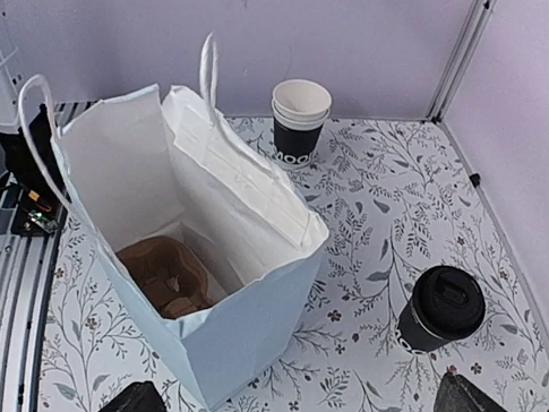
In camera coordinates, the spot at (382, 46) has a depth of 68 cm.
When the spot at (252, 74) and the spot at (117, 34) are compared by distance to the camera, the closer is the spot at (117, 34).
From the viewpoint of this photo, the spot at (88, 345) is 42 cm away.
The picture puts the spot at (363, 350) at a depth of 45 cm.
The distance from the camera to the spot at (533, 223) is 54 cm.
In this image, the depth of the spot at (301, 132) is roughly 56 cm.
